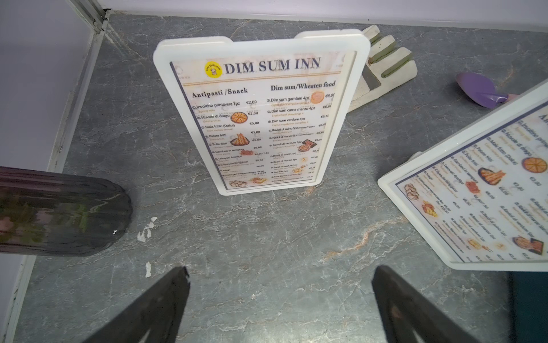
Compute the distance along the gripper's forward axis from the finger tips to the DIM SUM INN menu at pixel (267, 124). Report lengths in centimeters. Digits only.
14.1
Can you see if the Dim Sum sheet at pixel (486, 202) is left of the fingertips? Return a boolean.
False
Along the approach direction, how far must the gripper still advance to reach the Dim Sum sheet at pixel (486, 202) in centimeters? Digits only.
13.0
To point my fingers straight at the DIM SUM INN menu at pixel (267, 124), up or down in my image?
up
